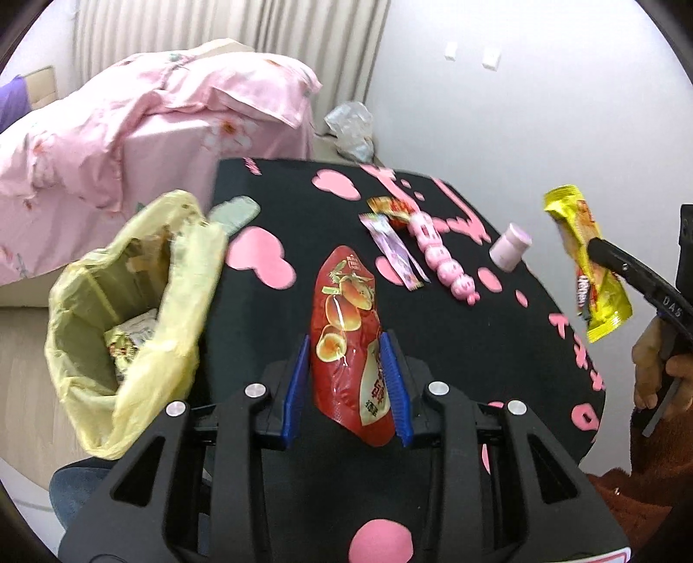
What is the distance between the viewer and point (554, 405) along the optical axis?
219 mm

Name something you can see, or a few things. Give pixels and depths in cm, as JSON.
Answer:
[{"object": "yellow trash bag", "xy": [130, 312], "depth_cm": 29.4}, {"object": "pink capped bottle", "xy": [509, 247], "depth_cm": 37.2}, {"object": "pink caterpillar toy", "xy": [442, 260], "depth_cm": 30.5}, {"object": "small red-orange wrapper", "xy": [390, 206], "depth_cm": 35.9}, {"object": "red snack packet", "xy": [351, 329], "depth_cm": 11.0}, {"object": "black table", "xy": [277, 347], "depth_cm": 19.9}]

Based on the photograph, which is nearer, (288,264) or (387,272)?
(288,264)

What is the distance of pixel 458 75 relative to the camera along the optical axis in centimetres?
89.4

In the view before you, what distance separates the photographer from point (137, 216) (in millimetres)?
247

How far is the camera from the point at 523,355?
0.869 ft

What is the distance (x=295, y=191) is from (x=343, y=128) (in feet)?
5.109

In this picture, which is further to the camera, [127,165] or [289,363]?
[127,165]

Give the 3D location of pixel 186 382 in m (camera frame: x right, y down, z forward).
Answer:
(-0.122, 0.083, 0.169)

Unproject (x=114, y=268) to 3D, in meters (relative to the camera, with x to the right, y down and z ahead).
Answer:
(-0.291, -0.010, 0.246)

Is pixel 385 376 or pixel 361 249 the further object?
pixel 361 249

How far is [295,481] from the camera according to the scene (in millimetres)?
133

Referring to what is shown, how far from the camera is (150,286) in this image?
0.296 metres

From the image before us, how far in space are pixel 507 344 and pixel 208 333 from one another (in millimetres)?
321

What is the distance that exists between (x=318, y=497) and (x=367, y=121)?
1.991m

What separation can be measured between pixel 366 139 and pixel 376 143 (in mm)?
132

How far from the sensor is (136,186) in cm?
40.1

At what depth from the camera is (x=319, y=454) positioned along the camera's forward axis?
0.492ft
